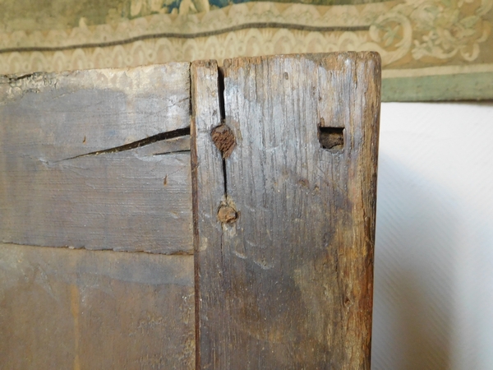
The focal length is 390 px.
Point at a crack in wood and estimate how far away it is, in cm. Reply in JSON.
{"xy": [140, 143], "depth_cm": 17.0}
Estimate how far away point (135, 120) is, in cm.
16.8
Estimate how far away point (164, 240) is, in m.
0.170
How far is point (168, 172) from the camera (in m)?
0.168
